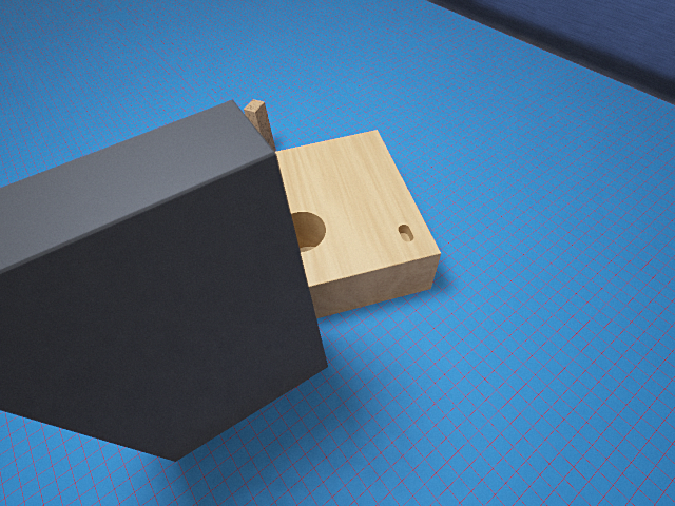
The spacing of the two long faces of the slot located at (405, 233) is 0.010 meters.
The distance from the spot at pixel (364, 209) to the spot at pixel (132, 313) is 0.230 meters.
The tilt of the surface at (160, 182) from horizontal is 0 deg.
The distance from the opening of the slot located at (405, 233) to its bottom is 0.012 meters.
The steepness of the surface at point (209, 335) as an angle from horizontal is 90 deg.
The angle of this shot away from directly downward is 35 deg.
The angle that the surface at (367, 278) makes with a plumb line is 0 deg.
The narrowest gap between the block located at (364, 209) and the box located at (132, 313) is 0.008 meters.
